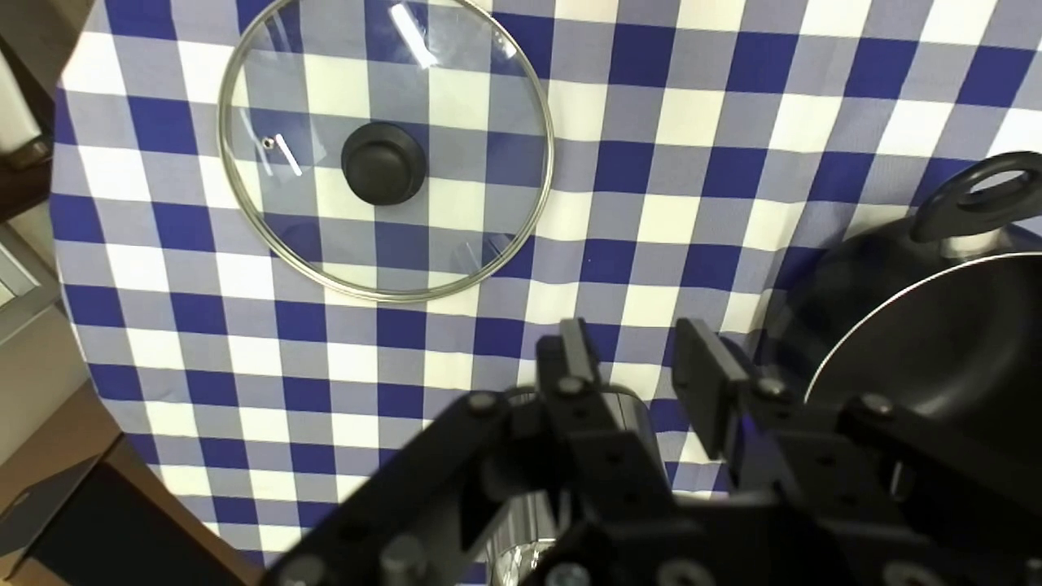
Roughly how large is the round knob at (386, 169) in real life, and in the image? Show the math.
Physical span ≈ 5.7 cm
Opposite edges: (364, 125), (402, 201)
Span in pixels = √((402 − 364)² + (201 − 125)²) = 85 px
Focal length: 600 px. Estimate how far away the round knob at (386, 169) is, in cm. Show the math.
Depth = focal length × physical span ÷ span in pixels = 600 × 5.7 ÷ 85 = 40.2 cm
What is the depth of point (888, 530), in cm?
8.2
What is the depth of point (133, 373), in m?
0.56
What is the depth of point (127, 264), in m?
0.50
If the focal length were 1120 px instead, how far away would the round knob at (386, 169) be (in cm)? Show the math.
Depth = focal length × physical span ÷ span in pixels = 1120 × 5.7 ÷ 85 = 75.1 cm
